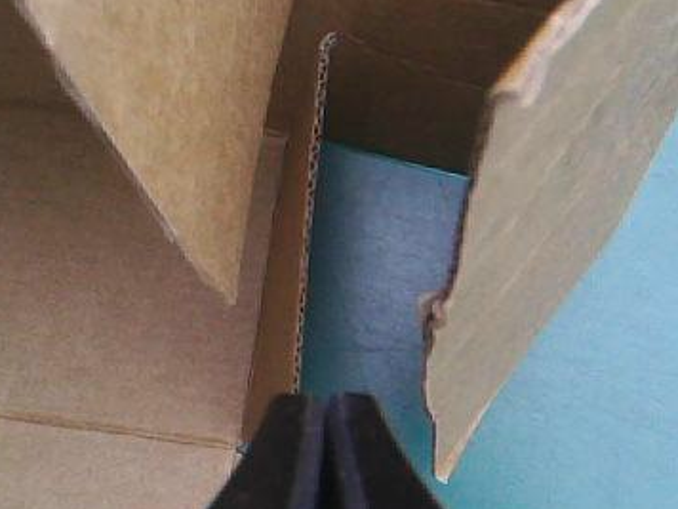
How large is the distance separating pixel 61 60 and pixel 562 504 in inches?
8.33

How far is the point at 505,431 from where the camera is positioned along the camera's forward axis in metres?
0.280

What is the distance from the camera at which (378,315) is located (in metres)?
0.286

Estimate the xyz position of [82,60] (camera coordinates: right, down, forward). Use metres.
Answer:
(-0.033, -0.025, 0.119)

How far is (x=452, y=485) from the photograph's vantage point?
27.8 cm

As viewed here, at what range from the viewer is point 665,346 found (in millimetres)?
282

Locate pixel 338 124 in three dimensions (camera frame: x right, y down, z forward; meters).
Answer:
(0.000, -0.040, 0.285)

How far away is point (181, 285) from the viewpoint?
283mm

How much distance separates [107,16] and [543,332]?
193 mm

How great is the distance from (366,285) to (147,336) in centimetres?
6.8

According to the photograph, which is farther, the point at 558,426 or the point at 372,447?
the point at 558,426

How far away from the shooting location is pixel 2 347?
0.283 m

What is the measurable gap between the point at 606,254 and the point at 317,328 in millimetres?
90

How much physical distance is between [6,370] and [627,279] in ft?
0.616

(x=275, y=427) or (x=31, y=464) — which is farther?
(x=31, y=464)

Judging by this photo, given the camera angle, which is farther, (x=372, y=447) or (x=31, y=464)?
(x=31, y=464)

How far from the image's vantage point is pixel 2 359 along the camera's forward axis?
0.925ft

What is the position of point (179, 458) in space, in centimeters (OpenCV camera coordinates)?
(-4.6, 5.9, 27.4)

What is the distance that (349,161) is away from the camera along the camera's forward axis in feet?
0.969

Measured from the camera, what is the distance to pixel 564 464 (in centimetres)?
27.8

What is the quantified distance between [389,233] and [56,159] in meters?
0.107
